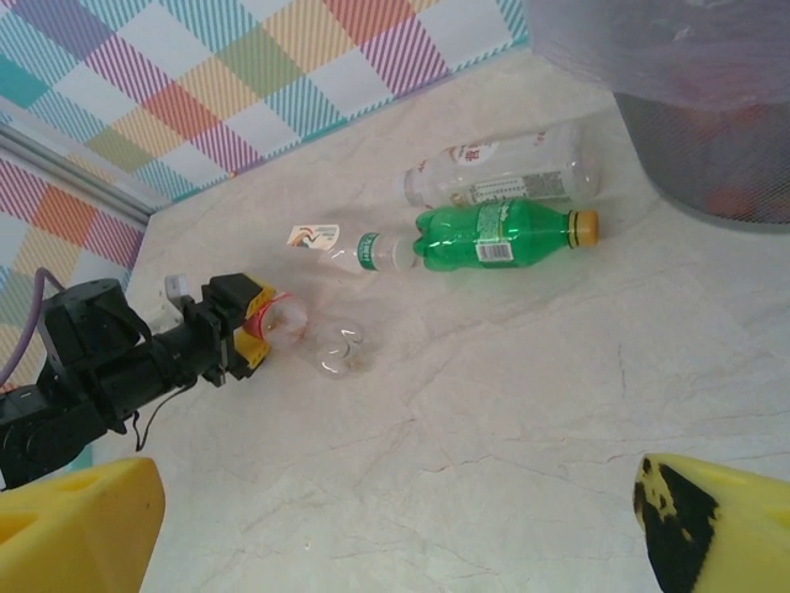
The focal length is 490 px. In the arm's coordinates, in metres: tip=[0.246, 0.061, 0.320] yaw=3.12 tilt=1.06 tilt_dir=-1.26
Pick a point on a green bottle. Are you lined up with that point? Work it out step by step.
Green bottle: at (500, 232)
Going straight down, the gripper lands at: (630, 541)
Error right in the image ≈ -0.040 m
Error up in the image ≈ 0.234 m
Image right, in the arm's axes = (cos(yaw), sin(yaw)) = (cos(3.12), sin(3.12)) = (-1.000, 0.022)
Image up, in the arm's axes = (-sin(yaw), cos(yaw)) = (-0.022, -1.000)
Move = error right * image right + error up * image up = -0.040 * (-1.000, 0.022) + 0.234 * (-0.022, -1.000) = (0.035, -0.235) m
Target = tip + move = (0.246, 0.061) + (0.035, -0.235) = (0.281, -0.174) m
Distance to move = sqrt(0.035^2 + (-0.235)^2) = 0.238 m
Lined up (within 0.02 m)? 0.238 >= 0.02, so no
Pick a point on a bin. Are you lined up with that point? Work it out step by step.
Bin: at (704, 148)
Going straight down, the gripper lands at: (630, 541)
Error right in the image ≈ 0.104 m
Error up in the image ≈ 0.199 m
Image right, in the arm's axes = (cos(yaw), sin(yaw)) = (cos(3.12), sin(3.12)) = (-1.000, 0.022)
Image up, in the arm's axes = (-sin(yaw), cos(yaw)) = (-0.022, -1.000)
Move = error right * image right + error up * image up = 0.104 * (-1.000, 0.022) + 0.199 * (-0.022, -1.000) = (-0.108, -0.197) m
Target = tip + move = (0.246, 0.061) + (-0.108, -0.197) = (0.138, -0.136) m
Distance to move = sqrt((-0.108)^2 + (-0.197)^2) = 0.225 m
Lined up (within 0.02 m)? 0.225 >= 0.02, so no
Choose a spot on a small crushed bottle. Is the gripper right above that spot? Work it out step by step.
Small crushed bottle: at (340, 243)
Going straight down, the gripper lands at: (630, 541)
Error right in the image ≈ -0.215 m
Error up in the image ≈ 0.292 m
Image right, in the arm's axes = (cos(yaw), sin(yaw)) = (cos(3.12), sin(3.12)) = (-1.000, 0.022)
Image up, in the arm's axes = (-sin(yaw), cos(yaw)) = (-0.022, -1.000)
Move = error right * image right + error up * image up = -0.215 * (-1.000, 0.022) + 0.292 * (-0.022, -1.000) = (0.209, -0.297) m
Target = tip + move = (0.246, 0.061) + (0.209, -0.297) = (0.455, -0.236) m
Distance to move = sqrt(0.209^2 + (-0.297)^2) = 0.363 m
Lined up (within 0.02 m)? 0.363 >= 0.02, so no
